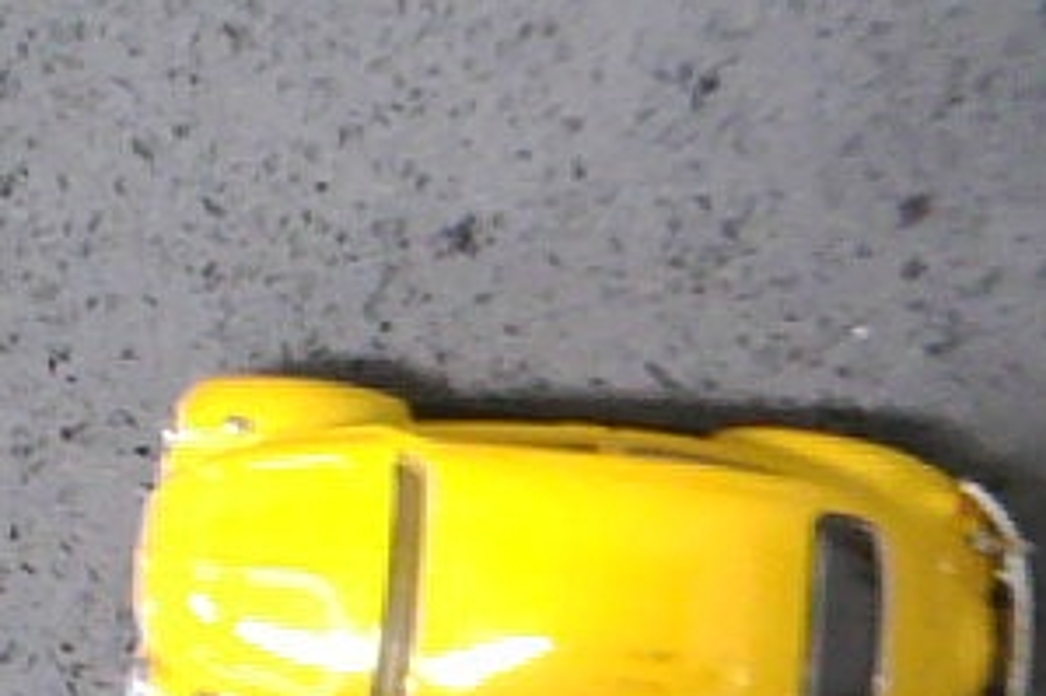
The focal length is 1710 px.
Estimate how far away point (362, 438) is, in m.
0.206
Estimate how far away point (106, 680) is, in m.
0.232
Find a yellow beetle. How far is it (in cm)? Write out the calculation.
Location: (767, 627)
Edge pixels: (141, 555), (1025, 653)
Span in pixels = √((1025 - 141)² + (653 - 555)²) = 889 px
Actual span ≈ 10.9 cm
Depth = focal length · actual span / span in pixels = 1710 · 10.9 / 889 = 21.0 cm
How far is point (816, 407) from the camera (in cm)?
22.6
